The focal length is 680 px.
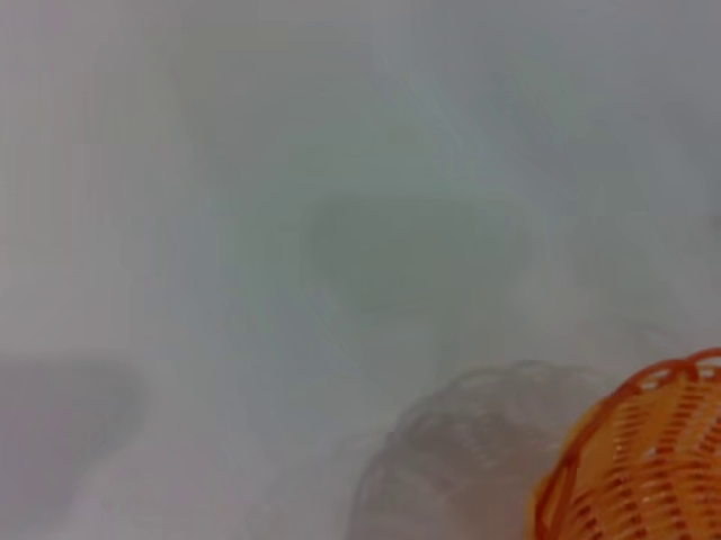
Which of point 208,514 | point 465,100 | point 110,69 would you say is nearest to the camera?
point 208,514

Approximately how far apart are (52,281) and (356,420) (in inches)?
4.59

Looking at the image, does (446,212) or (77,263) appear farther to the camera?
(446,212)

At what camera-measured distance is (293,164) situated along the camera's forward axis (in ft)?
0.953

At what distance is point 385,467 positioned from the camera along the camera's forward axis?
0.252 metres

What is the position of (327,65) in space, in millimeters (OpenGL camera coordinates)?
(-12, 97, -322)

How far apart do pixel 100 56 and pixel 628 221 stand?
0.877 ft

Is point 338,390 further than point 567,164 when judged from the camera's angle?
No

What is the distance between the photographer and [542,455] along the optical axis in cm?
28.2

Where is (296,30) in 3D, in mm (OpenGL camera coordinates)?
(-26, 113, -322)

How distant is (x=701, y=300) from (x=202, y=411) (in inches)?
10.58

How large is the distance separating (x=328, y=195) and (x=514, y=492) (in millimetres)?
141

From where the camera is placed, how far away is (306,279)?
0.270m

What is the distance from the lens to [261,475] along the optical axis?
0.233 meters

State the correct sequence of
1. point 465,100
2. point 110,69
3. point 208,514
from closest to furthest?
1. point 208,514
2. point 110,69
3. point 465,100

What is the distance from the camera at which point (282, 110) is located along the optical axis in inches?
11.79

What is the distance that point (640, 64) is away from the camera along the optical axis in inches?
16.95

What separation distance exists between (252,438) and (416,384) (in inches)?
2.76

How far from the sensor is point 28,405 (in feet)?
0.697

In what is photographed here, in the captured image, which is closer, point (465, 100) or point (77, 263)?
point (77, 263)

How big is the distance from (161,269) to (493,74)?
215 mm

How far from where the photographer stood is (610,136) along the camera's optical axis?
38.8 centimetres

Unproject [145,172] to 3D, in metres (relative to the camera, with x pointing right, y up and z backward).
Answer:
(-0.078, 0.038, -0.261)
